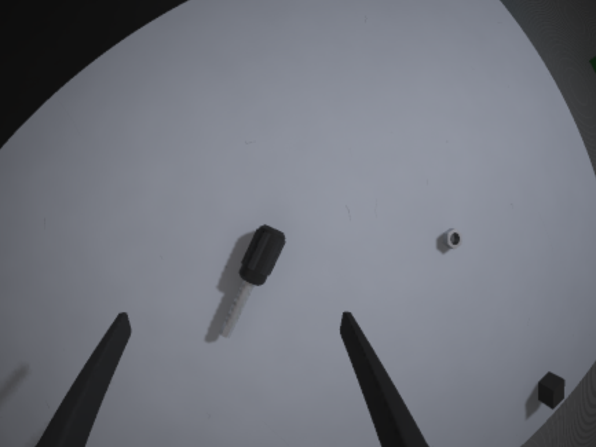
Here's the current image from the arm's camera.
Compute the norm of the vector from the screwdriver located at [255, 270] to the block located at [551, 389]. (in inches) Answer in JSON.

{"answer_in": 15.1}

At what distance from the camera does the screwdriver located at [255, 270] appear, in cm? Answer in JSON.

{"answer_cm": 21.7}

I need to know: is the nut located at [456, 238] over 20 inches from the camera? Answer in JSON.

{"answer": false}

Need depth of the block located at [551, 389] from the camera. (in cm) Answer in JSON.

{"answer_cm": 25.3}

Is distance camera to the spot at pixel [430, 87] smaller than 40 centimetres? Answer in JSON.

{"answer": true}

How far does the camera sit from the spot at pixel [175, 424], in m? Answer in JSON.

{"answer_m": 0.225}

